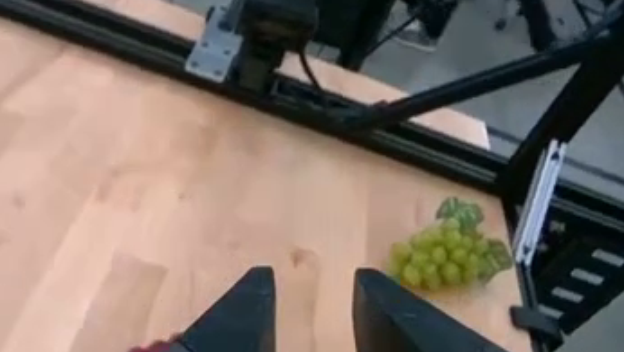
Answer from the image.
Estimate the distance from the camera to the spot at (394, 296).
About 92 mm.
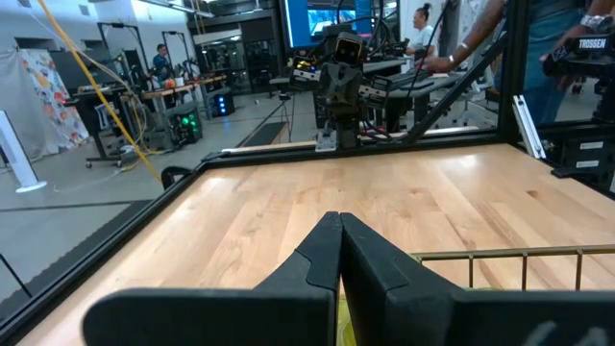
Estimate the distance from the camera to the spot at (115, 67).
About 4130 mm.
